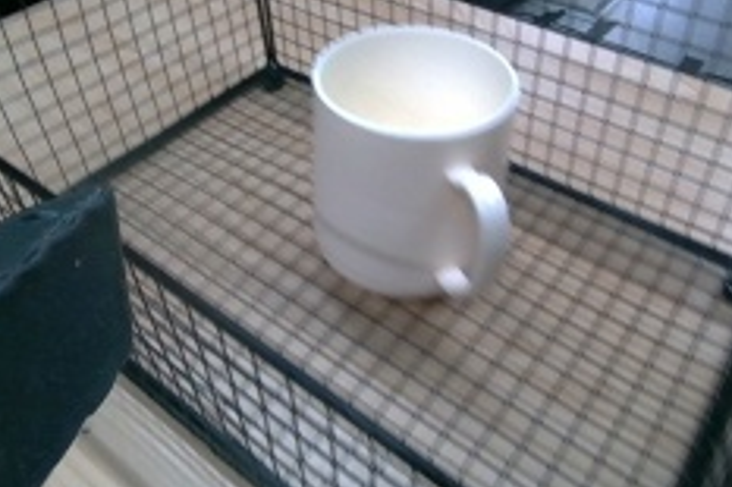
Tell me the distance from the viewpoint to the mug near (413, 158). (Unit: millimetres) Close to 240mm.
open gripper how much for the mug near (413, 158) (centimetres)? 7.3cm
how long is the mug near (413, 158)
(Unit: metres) around 0.115m
